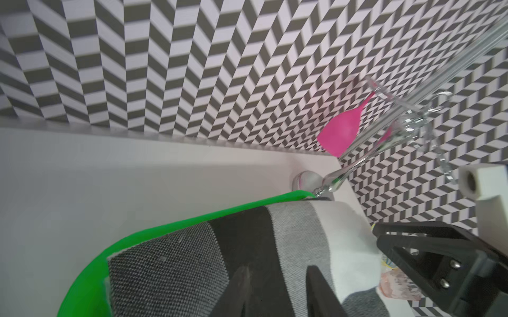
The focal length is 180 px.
**From this vantage point, how far off is the green basket seen at (85, 302)?**
That's 14.9 centimetres.

**Which direction, left or right, aligns the end effector with the green basket seen at (85, 302)?**
Hmm, left.

**Up or down, in the image from the gripper's camera, to point the fingers at the green basket seen at (85, 302)?**
Move the hand down.

